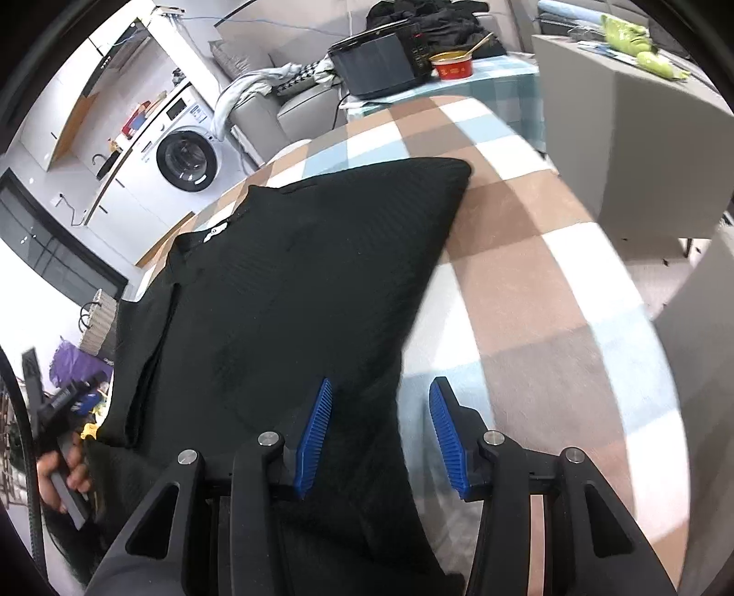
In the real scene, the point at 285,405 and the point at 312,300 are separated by 77 mm, point to point.
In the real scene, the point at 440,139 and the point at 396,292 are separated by 212 mm, point to point.
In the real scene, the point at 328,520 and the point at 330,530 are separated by 6 mm, point to point.
